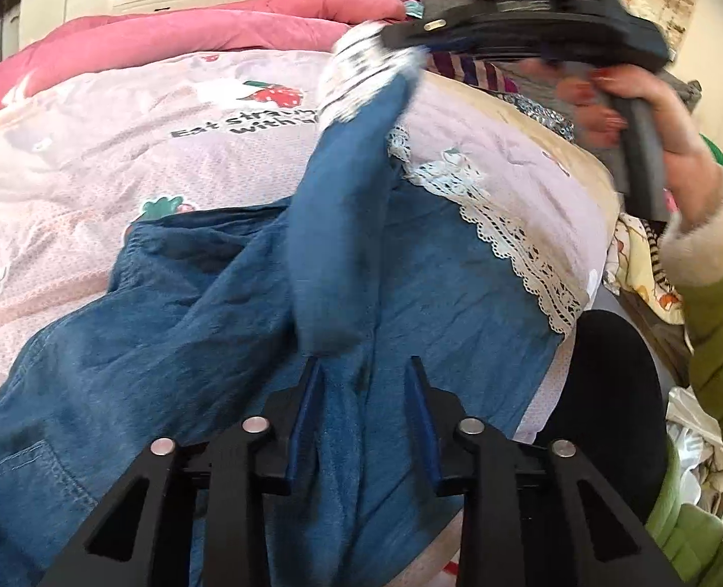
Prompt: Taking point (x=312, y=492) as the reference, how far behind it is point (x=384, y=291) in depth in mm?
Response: 75 mm

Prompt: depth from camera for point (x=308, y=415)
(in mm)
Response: 91 mm

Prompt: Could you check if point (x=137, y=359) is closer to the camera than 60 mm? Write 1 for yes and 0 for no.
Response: 0

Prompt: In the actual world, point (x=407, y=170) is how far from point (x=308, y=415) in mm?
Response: 232 mm

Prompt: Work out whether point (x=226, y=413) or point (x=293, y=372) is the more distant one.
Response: Point (x=293, y=372)

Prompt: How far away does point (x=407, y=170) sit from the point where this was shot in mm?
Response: 261 mm

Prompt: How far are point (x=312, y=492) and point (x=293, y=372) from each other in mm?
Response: 52 mm

